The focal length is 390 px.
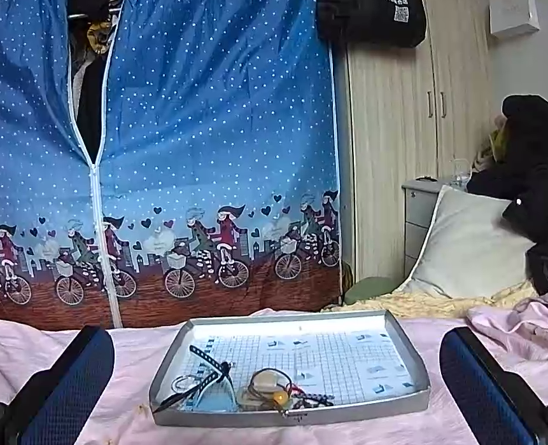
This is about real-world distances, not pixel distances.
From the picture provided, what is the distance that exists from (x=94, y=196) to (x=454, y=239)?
3.321 ft

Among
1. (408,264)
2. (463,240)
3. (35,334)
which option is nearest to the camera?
(35,334)

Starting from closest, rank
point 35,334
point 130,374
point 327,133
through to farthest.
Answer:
point 130,374, point 35,334, point 327,133

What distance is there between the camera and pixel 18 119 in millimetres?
1018

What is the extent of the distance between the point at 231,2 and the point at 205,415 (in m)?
1.121

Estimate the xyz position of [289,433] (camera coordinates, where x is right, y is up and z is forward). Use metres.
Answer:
(0.018, -0.245, 0.408)

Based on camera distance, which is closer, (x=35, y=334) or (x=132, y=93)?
(x=35, y=334)

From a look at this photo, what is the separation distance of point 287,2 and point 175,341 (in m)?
1.072

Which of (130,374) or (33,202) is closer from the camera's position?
(130,374)

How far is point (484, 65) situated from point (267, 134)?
39.98 inches

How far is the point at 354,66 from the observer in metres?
1.268

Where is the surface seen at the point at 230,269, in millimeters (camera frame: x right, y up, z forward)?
(-136, -148, 1226)

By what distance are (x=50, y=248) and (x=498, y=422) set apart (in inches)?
49.88

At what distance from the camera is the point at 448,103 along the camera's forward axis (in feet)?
4.478

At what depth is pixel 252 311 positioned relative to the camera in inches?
50.84

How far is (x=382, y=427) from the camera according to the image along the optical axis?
0.402 meters

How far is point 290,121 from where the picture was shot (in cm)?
118.6

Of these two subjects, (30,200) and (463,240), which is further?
(30,200)

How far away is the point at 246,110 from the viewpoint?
1.142 metres

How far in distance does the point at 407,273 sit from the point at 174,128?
98.3 cm

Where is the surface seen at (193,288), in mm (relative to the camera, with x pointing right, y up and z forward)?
(-255, -208, 1210)

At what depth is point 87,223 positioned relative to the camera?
109.8cm

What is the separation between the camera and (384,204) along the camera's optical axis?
138.8 centimetres
